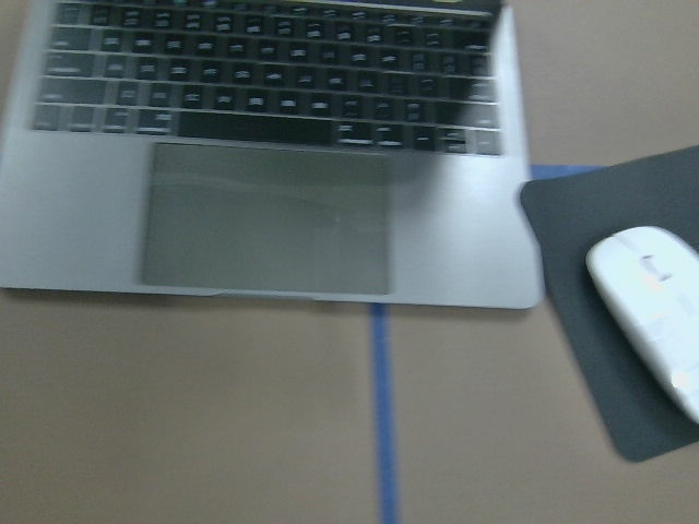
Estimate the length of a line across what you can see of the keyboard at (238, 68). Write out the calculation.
Real size ~ 27.4 cm
Edges: (46, 58), (494, 83)
Apparent size = sqrt((494 - 46)**2 + (83 - 58)**2) = 449 px
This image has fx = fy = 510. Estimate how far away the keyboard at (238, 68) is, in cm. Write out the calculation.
Depth = focal length * real size / apparent size = 510 * 27.4 / 449 = 31.1 cm
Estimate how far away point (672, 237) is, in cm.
29.2
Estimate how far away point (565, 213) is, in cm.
30.3
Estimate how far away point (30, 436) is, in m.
0.252
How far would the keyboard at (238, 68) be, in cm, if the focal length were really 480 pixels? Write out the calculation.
Depth = focal length * real size / apparent size = 480 * 27.4 / 449 = 29.3 cm
